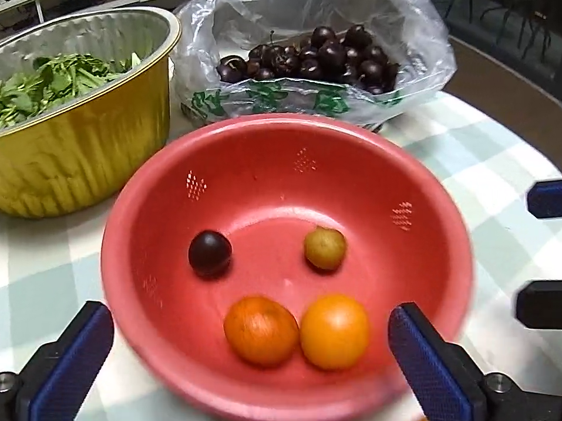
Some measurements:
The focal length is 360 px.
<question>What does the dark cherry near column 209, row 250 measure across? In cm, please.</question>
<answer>Close to 3 cm.</answer>
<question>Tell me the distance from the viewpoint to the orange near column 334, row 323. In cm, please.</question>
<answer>Roughly 17 cm from the viewpoint.</answer>
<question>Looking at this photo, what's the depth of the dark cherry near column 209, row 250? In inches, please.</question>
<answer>8 in from the camera.</answer>
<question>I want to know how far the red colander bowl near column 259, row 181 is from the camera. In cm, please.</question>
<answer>It's about 26 cm away.</answer>
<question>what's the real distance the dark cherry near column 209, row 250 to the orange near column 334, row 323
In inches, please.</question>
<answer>About 3 in, straight-line.</answer>
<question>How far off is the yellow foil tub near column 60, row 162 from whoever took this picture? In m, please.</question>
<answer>Looks like 0.22 m.</answer>
